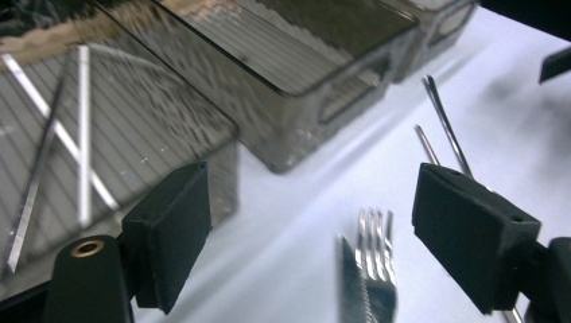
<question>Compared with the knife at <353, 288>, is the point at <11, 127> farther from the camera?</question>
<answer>yes</answer>
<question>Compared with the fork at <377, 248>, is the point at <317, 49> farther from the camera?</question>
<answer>yes</answer>
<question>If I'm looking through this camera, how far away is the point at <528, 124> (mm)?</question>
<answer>290</answer>
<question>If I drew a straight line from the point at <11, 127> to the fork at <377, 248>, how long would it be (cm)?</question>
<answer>28.2</answer>
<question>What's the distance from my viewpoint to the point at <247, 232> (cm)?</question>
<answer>19.1</answer>
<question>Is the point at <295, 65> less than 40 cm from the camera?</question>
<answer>yes</answer>
